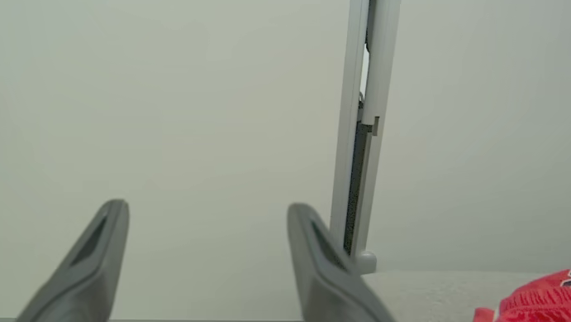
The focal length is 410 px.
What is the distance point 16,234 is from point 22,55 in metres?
0.338

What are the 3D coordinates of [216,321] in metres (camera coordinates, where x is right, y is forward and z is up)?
(-0.141, 0.806, -0.332)

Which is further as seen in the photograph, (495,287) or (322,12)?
(322,12)

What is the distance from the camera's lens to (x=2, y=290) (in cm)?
72.2

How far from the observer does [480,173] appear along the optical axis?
785mm

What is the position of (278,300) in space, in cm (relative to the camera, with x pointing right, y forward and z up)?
(-1.6, 81.1, -28.3)

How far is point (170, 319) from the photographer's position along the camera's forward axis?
79.1cm

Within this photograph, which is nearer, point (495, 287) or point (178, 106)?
point (495, 287)

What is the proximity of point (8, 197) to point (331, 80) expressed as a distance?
62.0 cm

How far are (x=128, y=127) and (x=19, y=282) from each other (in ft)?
1.329

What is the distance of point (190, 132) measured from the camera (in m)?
0.697

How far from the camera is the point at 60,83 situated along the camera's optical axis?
2.105ft

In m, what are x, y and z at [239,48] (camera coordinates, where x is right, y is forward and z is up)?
(-0.078, 0.673, 0.183)

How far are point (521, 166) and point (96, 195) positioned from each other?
763mm

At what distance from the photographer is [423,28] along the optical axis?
2.306 ft

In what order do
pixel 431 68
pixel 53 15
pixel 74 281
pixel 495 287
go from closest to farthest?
pixel 74 281 < pixel 495 287 < pixel 53 15 < pixel 431 68

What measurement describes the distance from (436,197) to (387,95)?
8.40 inches

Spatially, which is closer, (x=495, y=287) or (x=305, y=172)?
(x=495, y=287)

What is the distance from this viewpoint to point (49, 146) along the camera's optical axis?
26.19 inches

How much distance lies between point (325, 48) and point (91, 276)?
2.169 feet

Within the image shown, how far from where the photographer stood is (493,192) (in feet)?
2.623

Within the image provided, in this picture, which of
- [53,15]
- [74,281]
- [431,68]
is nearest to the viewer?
[74,281]

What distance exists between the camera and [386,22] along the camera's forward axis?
69.7 centimetres
